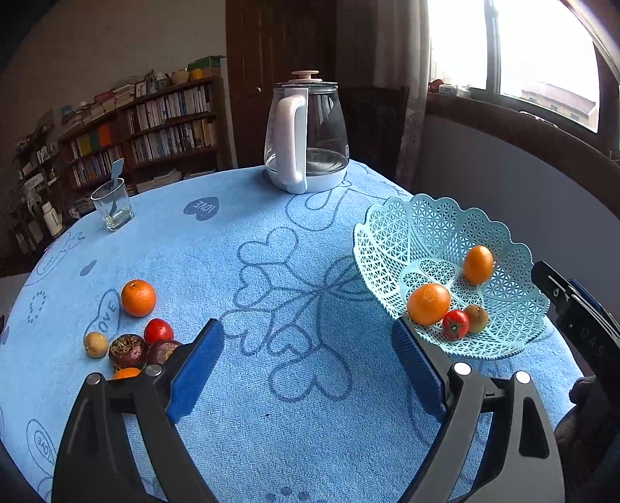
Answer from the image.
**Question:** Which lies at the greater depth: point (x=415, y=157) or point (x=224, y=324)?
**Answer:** Point (x=415, y=157) lies farther out.

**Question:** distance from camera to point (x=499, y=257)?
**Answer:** I'd say 8.6 in.

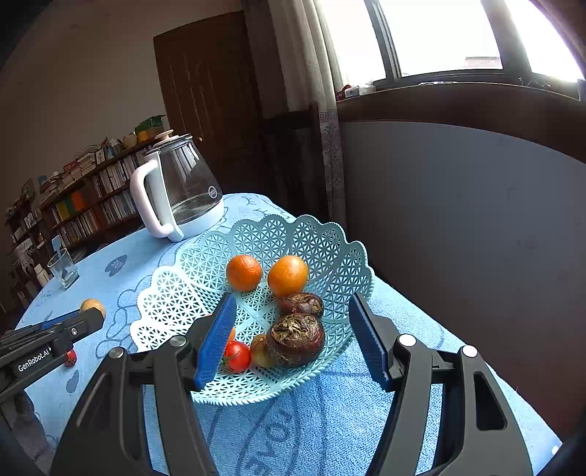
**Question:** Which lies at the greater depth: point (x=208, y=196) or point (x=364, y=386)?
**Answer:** Point (x=208, y=196) lies farther out.

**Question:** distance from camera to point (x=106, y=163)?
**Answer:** I'd say 51.4 in.

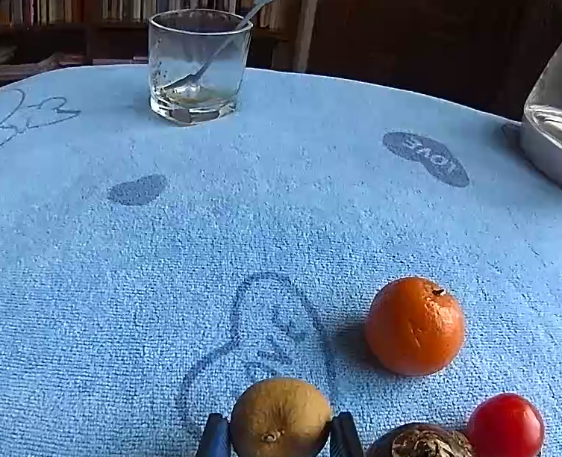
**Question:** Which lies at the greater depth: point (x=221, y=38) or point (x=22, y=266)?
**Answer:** Point (x=221, y=38) lies farther out.

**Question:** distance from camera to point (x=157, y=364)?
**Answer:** I'd say 6.1 in.

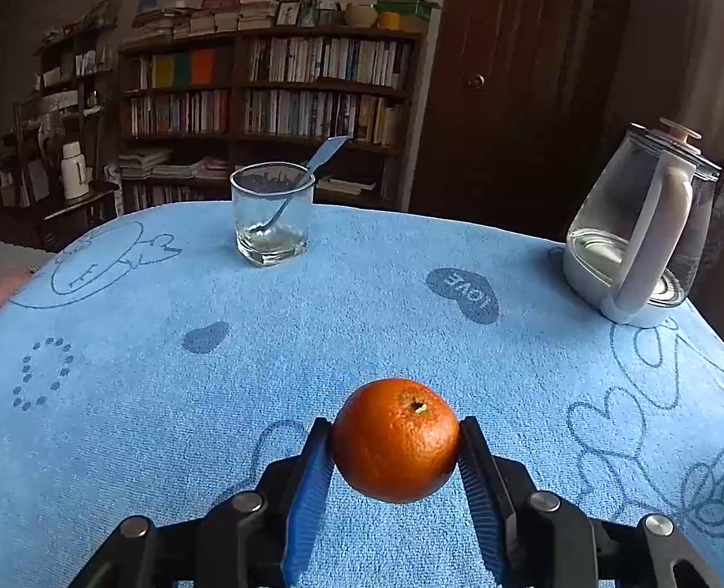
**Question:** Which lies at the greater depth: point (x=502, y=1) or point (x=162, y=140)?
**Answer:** Point (x=162, y=140) lies farther out.

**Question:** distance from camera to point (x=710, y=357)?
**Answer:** I'd say 11.3 in.

